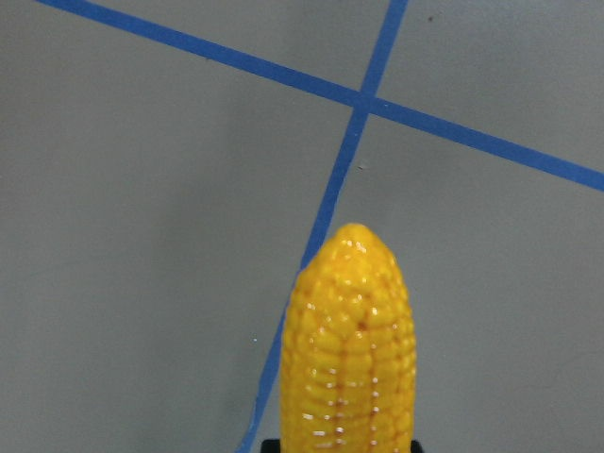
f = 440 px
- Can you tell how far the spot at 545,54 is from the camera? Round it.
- roughly 26 centimetres
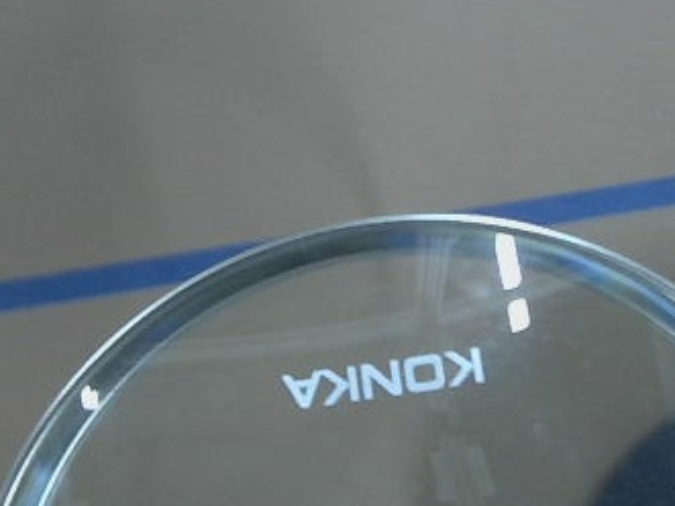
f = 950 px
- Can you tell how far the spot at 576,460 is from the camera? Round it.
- roughly 24 centimetres
